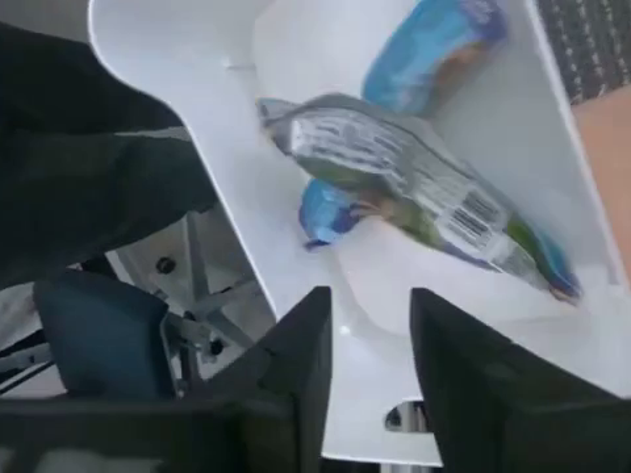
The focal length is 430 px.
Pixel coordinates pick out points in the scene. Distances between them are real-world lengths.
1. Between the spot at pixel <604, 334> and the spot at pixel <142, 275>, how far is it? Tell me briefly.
My estimate is 1.603 meters.
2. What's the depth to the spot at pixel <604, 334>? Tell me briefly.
0.178 meters from the camera.
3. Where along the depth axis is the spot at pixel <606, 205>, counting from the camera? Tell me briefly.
It's roughly 0.165 meters from the lens.
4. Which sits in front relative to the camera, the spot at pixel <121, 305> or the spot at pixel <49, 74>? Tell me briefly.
The spot at pixel <49, 74>, by the look of it.
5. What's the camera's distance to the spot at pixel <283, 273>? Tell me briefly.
Close to 0.201 meters.
